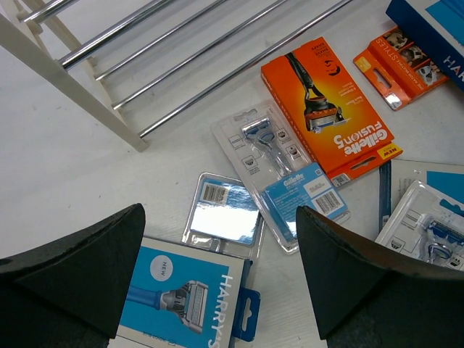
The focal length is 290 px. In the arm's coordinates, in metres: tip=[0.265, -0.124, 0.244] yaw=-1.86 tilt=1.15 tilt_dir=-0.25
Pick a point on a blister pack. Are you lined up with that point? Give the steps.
Blister pack: pixel (274, 168)
Where the gripper would land if lowered straight down: (242, 235)
Offset right in the picture ≈ 0.040 m
Offset up in the picture ≈ 0.085 m
Picture right, in the arm's axes = (cos(yaw), sin(yaw)) = (cos(-1.86), sin(-1.86)) = (-0.285, -0.958)
Picture up, in the arm's axes = (-sin(yaw), cos(yaw)) = (0.958, -0.285)
Move = offset right × picture right + offset up × picture up = 0.040 × (-0.285, -0.958) + 0.085 × (0.958, -0.285) = (0.070, -0.063) m
Goal = tip + move = (0.265, -0.124) + (0.070, -0.063) = (0.335, -0.187) m
Length of the move = √(0.070² + (-0.063)²) = 0.094 m
Lined up (within 0.02 m)? 0.094 ≥ 0.02, so no
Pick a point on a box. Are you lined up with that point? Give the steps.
Box: pixel (432, 22)
Where the gripper would land if lowered straight down: (242, 235)
Offset right in the picture ≈ 0.237 m
Offset up in the picture ≈ 0.257 m
Picture right, in the arm's axes = (cos(yaw), sin(yaw)) = (cos(-1.86), sin(-1.86)) = (-0.285, -0.958)
Picture up, in the arm's axes = (-sin(yaw), cos(yaw)) = (0.958, -0.285)
Move = offset right × picture right + offset up × picture up = 0.237 × (-0.285, -0.958) + 0.257 × (0.958, -0.285) = (0.179, -0.300) m
Goal = tip + move = (0.265, -0.124) + (0.179, -0.300) = (0.444, -0.424) m
Length of the move = √(0.179² + (-0.300)²) = 0.349 m
Lined up (within 0.02 m)? 0.349 ≥ 0.02, so no
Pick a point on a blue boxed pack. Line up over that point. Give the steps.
Blue boxed pack: pixel (187, 297)
Where the gripper would land if lowered straight down: (242, 235)
Offset right in the picture ≈ -0.058 m
Offset up in the picture ≈ -0.068 m
Picture right, in the arm's axes = (cos(yaw), sin(yaw)) = (cos(-1.86), sin(-1.86)) = (-0.285, -0.958)
Picture up, in the arm's axes = (-sin(yaw), cos(yaw)) = (0.958, -0.285)
Move = offset right × picture right + offset up × picture up = -0.058 × (-0.285, -0.958) + (-0.068) × (0.958, -0.285) = (-0.049, 0.075) m
Goal = tip + move = (0.265, -0.124) + (-0.049, 0.075) = (0.216, -0.049) m
Length of the move = √((-0.049)² + 0.075²) = 0.090 m
Lined up before the move (within 0.02 m)? 0.090 ≥ 0.02, so no
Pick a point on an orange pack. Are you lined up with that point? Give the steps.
Orange pack: pixel (338, 127)
Where the gripper would land if lowered straight down: (242, 235)
Offset right in the picture ≈ 0.124 m
Offset up in the picture ≈ 0.137 m
Picture right, in the arm's axes = (cos(yaw), sin(yaw)) = (cos(-1.86), sin(-1.86)) = (-0.285, -0.958)
Picture up, in the arm's axes = (-sin(yaw), cos(yaw)) = (0.958, -0.285)
Move = offset right × picture right + offset up × picture up = 0.124 × (-0.285, -0.958) + 0.137 × (0.958, -0.285) = (0.096, -0.158) m
Goal = tip + move = (0.265, -0.124) + (0.096, -0.158) = (0.361, -0.282) m
Length of the move = √(0.096² + (-0.158)²) = 0.185 m
Lined up (within 0.02 m)? 0.185 ≥ 0.02, so no
